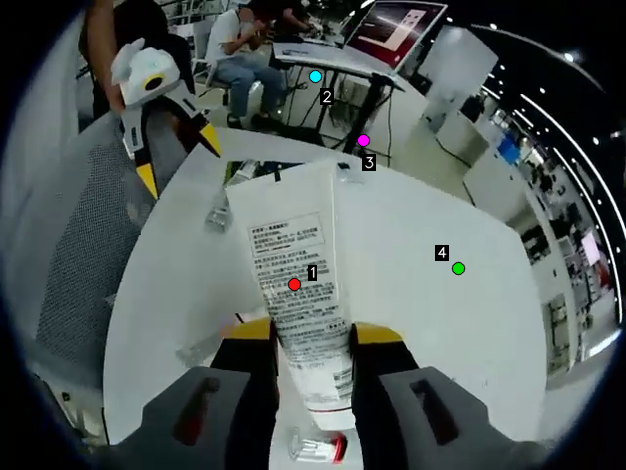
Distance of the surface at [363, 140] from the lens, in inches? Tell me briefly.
The surface at [363, 140] sits about 73in away.
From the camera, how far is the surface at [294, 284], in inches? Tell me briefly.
I'd estimate 4in.
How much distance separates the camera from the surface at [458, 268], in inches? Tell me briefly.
13in, roughly.
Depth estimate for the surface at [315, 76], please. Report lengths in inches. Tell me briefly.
It's about 52in away.
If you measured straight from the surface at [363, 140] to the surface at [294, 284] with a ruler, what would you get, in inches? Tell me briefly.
Somewhere around 80in.
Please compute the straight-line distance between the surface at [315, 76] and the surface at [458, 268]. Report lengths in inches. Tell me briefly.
65in
